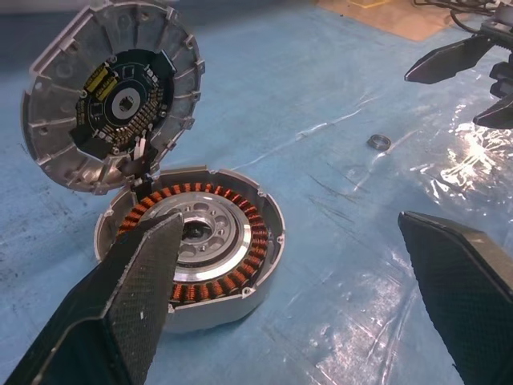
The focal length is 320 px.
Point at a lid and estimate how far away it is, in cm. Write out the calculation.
Position in the image: (109, 103)
Edge pixels: (46, 173), (178, 21)
Apparent size = √((178 − 46)² + (173 − 21)²) = 201 px
Actual size ≈ 8.6 cm
Distance from the camera = focal length × actual size / apparent size = 320 × 8.6 / 201 = 13.7 cm
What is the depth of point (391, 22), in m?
0.633
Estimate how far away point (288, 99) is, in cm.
35.1
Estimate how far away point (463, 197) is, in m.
0.257
